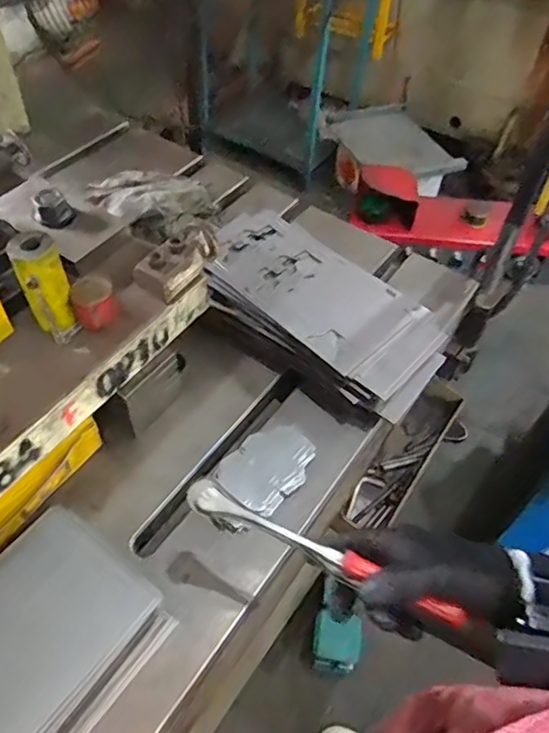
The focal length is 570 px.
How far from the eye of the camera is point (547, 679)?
0.391 m

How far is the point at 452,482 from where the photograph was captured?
1.932 m

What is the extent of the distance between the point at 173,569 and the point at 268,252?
40.0 centimetres

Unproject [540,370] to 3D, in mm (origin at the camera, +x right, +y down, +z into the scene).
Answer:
(869, 12, 1871)

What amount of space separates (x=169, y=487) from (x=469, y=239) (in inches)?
36.77

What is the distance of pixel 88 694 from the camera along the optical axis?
47.4 cm

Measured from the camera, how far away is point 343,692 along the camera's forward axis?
132.7 cm

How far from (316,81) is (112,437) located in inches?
97.12

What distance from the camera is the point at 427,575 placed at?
40.6cm

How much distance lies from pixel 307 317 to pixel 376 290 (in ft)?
0.363

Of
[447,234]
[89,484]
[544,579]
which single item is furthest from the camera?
[447,234]

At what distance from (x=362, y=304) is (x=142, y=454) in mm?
315

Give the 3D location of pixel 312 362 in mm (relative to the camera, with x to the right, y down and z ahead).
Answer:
(43, -6, 648)

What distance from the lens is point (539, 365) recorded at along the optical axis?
1.837 m

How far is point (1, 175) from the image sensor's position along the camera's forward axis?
2.231ft

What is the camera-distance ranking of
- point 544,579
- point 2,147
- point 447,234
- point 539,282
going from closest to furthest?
point 544,579, point 2,147, point 447,234, point 539,282

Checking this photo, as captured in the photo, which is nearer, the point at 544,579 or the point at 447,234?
the point at 544,579

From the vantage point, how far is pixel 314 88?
2649 mm

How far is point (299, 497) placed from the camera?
0.621 metres

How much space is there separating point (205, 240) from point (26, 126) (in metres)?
0.646

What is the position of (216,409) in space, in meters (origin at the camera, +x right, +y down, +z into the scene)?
(-0.067, 0.048, 0.658)

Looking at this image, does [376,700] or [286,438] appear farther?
[376,700]

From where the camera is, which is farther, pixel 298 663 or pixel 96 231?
pixel 298 663
